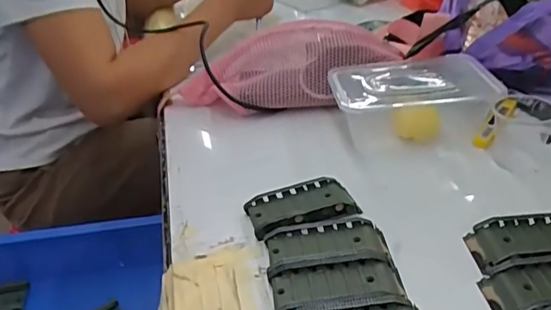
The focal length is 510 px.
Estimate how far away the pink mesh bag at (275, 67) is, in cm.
63.4
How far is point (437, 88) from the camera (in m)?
0.53
